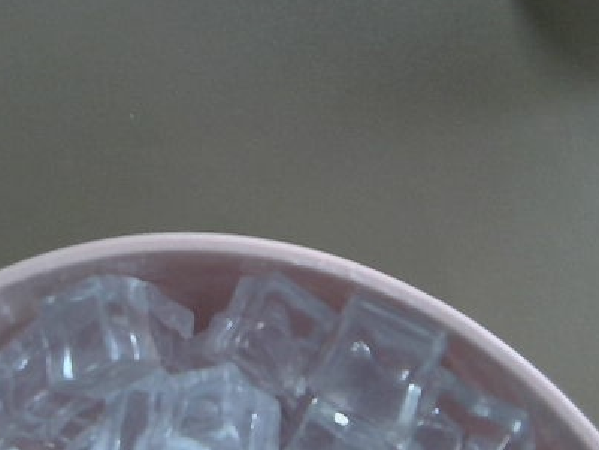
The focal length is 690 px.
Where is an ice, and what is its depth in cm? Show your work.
Pixel: (378, 361)
Edge pixels: (331, 342), (421, 388)
Apparent size = sqrt((421 - 331)^2 + (388 - 342)^2) = 101 px
True size ≈ 2.3 cm
Depth = focal length * true size / apparent size = 690 * 2.3 / 101 = 15.7 cm
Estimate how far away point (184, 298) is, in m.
0.169
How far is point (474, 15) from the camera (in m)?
0.227
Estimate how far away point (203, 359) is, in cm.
17.2
